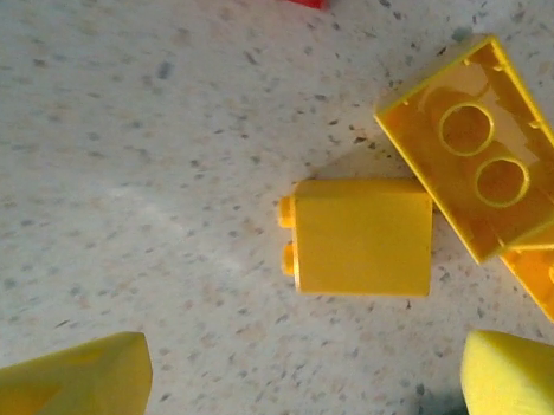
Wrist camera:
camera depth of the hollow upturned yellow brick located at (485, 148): 10.9 cm.
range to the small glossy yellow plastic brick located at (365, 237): 12.9 cm.
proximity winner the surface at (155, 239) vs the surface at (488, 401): The surface at (488, 401).
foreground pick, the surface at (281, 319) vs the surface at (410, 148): The surface at (410, 148).
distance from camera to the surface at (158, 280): 16.7 cm.
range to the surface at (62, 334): 18.4 cm.
